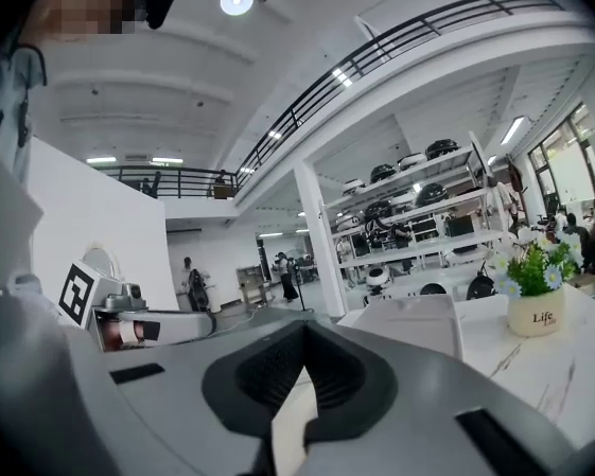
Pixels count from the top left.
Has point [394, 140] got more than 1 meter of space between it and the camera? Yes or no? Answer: yes
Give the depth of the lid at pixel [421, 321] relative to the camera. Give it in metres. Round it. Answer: 0.2 meters from the camera.
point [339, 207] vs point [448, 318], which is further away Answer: Point [339, 207] lies farther out.
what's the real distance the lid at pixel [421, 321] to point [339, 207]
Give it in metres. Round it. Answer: Estimated: 2.3 meters.
